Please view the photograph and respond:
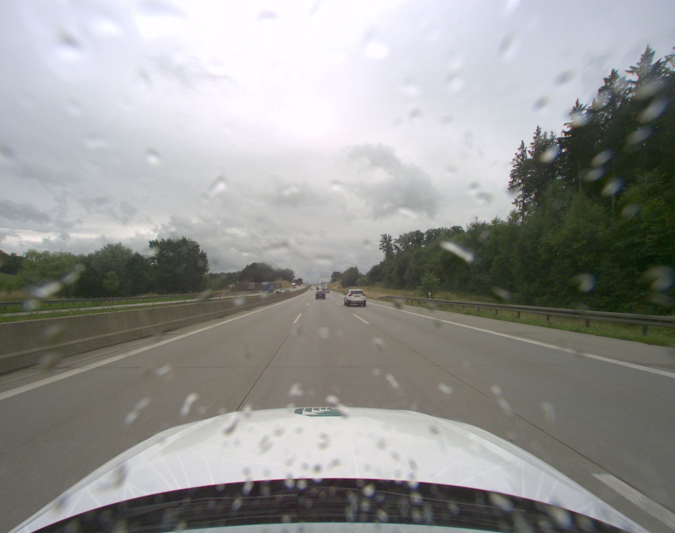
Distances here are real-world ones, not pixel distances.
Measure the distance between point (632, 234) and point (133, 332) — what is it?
4379 centimetres

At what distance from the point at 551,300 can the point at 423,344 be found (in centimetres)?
4029

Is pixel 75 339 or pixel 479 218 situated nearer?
pixel 75 339

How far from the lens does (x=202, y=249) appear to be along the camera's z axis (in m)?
74.0

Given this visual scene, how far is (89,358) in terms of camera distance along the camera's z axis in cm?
668

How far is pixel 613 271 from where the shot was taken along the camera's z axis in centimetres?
3420

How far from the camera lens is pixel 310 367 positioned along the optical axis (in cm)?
601

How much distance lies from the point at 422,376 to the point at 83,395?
214 inches

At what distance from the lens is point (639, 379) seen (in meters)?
5.39

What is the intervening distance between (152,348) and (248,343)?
2.55 metres

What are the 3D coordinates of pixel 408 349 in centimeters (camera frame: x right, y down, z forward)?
(177, 209, 792)

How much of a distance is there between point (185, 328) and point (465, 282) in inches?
2262

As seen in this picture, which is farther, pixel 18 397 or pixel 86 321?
pixel 86 321

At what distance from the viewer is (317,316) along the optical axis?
18.1 metres

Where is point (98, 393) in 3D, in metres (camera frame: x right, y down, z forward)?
(-3.59, 1.88, 4.28)

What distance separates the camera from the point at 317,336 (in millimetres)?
10389

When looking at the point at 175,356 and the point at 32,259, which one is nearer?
the point at 175,356

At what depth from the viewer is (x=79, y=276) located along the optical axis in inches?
2200

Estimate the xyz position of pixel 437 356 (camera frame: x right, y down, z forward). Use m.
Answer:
(2.23, 2.04, 7.12)

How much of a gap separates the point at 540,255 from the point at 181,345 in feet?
159

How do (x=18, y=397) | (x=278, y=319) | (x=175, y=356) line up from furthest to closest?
1. (x=278, y=319)
2. (x=175, y=356)
3. (x=18, y=397)

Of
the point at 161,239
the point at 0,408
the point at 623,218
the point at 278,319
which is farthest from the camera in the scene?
the point at 161,239

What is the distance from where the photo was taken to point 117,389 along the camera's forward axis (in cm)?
454
